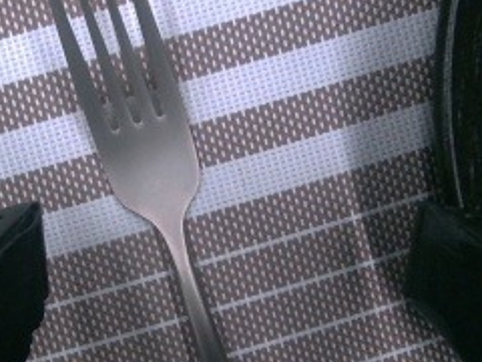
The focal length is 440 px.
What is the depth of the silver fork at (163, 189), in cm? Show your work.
Physical size ≈ 2.0 cm
Edges: (121, 203), (197, 178)
Size in pixels = √((197 - 121)² + (203 - 178)²) = 80 px
Distance = focal length · physical size / size in pixels = 440 · 2.0 / 80 = 11.0 cm
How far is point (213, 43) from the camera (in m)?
0.111
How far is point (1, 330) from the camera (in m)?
0.073
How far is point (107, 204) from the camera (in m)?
0.112
